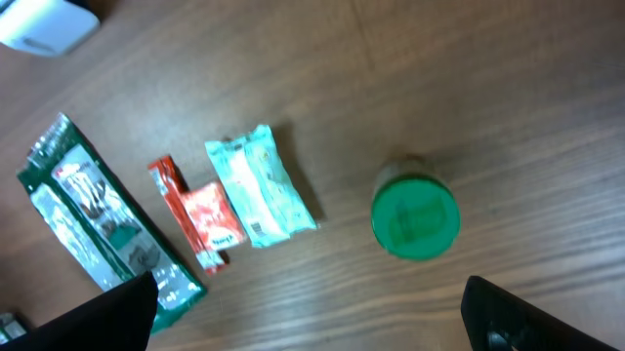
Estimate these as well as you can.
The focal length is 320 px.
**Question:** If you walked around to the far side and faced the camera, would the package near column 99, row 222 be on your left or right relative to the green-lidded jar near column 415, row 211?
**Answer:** Right

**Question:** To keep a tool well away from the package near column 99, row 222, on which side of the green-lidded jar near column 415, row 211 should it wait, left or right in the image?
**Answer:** Right

